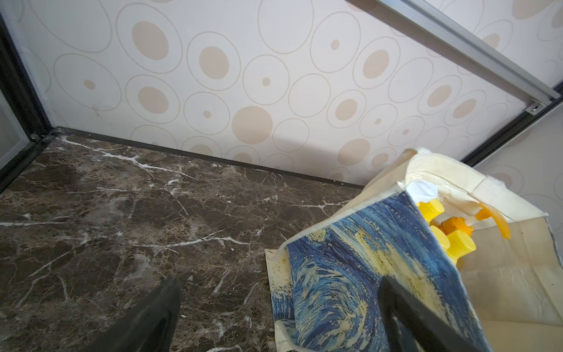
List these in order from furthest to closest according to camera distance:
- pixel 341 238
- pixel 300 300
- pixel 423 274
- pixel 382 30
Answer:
pixel 382 30, pixel 300 300, pixel 341 238, pixel 423 274

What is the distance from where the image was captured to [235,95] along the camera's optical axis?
0.450 metres

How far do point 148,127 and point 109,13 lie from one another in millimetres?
205

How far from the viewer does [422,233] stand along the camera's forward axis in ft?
0.538

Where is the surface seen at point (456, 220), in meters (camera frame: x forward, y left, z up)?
(0.313, -0.284, -0.067)

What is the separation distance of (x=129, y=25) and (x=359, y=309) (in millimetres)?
525

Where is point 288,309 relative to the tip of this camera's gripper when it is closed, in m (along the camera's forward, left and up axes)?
(0.241, -0.015, -0.164)

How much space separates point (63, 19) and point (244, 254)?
480 millimetres

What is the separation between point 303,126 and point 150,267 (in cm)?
43.8

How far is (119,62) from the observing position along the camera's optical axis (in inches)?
14.61

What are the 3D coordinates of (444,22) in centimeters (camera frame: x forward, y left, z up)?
(36.8, -31.0, 27.0)

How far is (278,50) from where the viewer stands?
1.307ft

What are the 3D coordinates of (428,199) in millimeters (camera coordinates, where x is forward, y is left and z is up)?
(198, -151, -23)

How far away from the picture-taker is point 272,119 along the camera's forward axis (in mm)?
507

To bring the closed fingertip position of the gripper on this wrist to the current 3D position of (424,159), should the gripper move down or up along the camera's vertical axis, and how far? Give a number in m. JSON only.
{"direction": "up", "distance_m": 0.070}

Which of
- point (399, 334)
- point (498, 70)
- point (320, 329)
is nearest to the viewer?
point (399, 334)

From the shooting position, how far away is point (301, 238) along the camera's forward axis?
29.3 centimetres

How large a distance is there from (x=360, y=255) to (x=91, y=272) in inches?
14.60

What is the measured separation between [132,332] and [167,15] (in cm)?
43.1

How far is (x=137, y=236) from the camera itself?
0.336 m

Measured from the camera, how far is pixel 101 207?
0.344 metres

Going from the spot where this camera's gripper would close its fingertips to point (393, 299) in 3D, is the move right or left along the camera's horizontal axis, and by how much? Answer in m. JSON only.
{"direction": "right", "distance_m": 0.048}

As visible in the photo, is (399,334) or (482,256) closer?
(399,334)

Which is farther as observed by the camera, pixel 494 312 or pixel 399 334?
pixel 494 312

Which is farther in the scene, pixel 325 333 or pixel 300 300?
pixel 300 300

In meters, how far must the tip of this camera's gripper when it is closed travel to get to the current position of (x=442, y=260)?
0.145

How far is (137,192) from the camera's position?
1.264 feet
